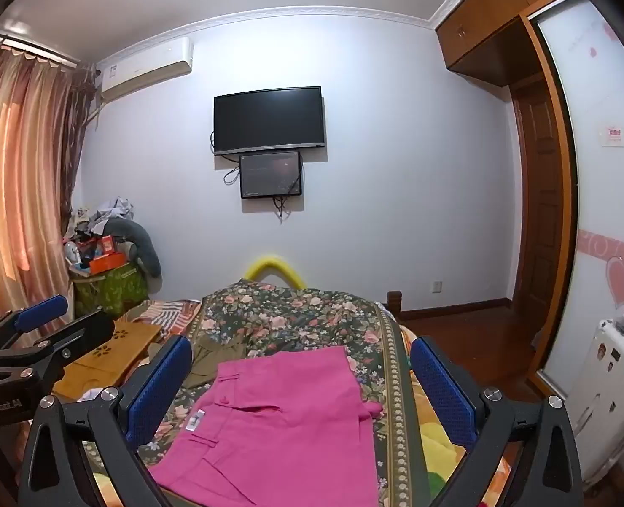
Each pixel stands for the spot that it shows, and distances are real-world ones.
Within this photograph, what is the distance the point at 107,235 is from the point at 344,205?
5.508 ft

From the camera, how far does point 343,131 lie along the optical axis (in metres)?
1.614

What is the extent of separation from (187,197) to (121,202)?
0.563 m

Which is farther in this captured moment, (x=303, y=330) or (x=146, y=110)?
(x=146, y=110)

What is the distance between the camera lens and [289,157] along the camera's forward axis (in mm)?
1564

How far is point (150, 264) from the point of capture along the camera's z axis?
1.612m

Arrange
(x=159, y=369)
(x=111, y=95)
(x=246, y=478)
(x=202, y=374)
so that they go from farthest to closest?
1. (x=111, y=95)
2. (x=202, y=374)
3. (x=246, y=478)
4. (x=159, y=369)

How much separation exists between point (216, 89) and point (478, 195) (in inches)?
83.88

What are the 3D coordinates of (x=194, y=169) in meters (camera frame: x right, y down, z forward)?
(-0.811, -0.596, 1.617)

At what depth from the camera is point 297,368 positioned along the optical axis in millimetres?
549

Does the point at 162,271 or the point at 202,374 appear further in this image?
the point at 162,271

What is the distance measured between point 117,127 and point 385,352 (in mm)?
2358

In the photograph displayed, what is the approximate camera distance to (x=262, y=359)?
0.580 metres

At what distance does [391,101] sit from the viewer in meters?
1.575

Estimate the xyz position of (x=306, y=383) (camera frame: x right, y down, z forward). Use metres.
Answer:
(-0.009, 0.280, 0.513)

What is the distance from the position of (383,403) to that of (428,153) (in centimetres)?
174.0

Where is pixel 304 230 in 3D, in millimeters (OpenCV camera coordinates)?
(-49, -151, 1743)

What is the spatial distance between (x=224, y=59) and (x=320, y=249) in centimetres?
160.3

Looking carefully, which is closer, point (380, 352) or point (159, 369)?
point (159, 369)

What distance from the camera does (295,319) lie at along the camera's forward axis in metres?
0.873

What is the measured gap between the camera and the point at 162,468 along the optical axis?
0.746 feet

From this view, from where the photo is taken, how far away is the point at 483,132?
1.638 meters

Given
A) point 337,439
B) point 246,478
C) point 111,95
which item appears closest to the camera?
point 246,478
